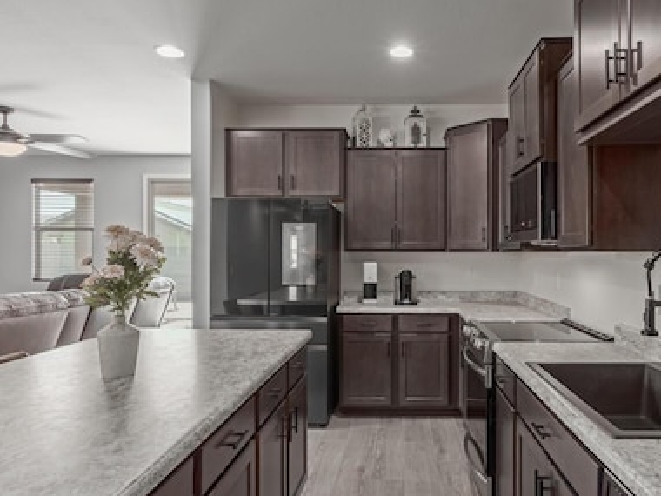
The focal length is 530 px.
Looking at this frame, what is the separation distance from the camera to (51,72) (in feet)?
14.0

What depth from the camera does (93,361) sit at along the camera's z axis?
83.4 inches

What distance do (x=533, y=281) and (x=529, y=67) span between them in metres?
2.05

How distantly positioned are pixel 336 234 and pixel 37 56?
7.97ft

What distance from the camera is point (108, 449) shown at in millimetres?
1122

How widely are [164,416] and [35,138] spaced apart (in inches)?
175

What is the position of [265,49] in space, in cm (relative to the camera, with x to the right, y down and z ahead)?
(-41, -131, 361)

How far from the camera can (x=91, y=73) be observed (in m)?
4.26

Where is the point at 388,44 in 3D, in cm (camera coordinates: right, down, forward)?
(39, -131, 344)

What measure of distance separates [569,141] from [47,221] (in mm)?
7267

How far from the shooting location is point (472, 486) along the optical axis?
2.90 m

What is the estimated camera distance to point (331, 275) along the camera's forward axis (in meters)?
4.17

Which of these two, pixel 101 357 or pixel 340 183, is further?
pixel 340 183

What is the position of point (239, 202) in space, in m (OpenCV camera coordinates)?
(-0.68, -0.34, 4.18)

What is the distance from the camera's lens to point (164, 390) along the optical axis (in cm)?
162

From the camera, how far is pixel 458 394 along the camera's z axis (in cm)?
412

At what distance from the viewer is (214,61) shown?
3.87 meters

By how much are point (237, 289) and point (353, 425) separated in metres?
1.38

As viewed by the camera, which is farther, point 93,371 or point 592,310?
point 592,310

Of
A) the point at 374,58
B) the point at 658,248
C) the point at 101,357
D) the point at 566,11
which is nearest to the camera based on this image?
the point at 101,357

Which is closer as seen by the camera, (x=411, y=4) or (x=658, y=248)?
(x=658, y=248)

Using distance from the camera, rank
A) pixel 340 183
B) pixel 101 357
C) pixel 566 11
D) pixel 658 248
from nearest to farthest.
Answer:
1. pixel 101 357
2. pixel 658 248
3. pixel 566 11
4. pixel 340 183

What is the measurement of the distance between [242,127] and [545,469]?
3830 mm
